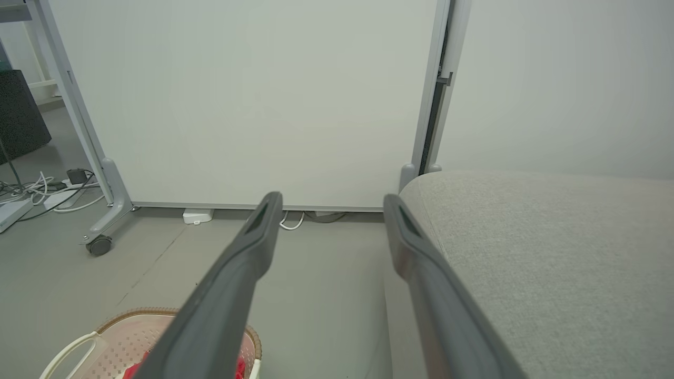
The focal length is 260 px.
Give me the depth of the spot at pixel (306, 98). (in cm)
69.3 cm, roughly.

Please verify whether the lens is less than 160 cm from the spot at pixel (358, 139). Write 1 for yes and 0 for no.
1

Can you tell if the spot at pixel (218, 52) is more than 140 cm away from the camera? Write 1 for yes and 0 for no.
0

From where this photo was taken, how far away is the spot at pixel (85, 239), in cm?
73.3 cm, roughly.

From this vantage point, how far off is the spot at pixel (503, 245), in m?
0.300 m from the camera.

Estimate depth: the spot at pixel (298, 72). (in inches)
The camera is 26.1 in from the spot at pixel (298, 72).

